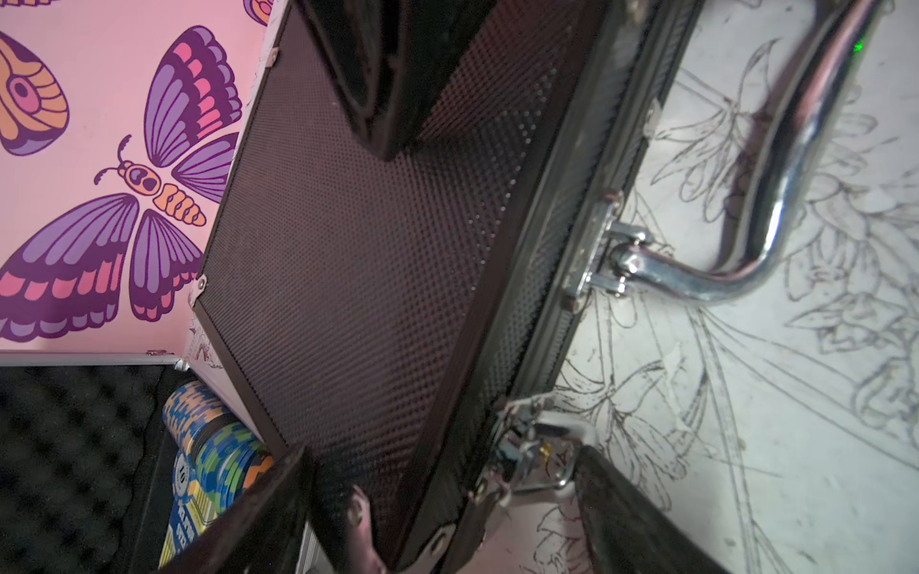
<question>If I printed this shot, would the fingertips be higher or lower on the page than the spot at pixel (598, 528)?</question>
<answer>Higher.</answer>
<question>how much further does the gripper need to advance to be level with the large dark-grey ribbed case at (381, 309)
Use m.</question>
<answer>0.018 metres.</answer>
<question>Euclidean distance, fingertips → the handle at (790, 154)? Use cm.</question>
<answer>12.4 centimetres.</answer>
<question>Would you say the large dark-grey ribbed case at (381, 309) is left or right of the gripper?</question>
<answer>Left.</answer>
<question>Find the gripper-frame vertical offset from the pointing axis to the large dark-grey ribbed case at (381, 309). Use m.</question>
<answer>0.039 metres up.</answer>
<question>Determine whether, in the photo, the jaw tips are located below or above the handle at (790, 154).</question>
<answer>Below.</answer>
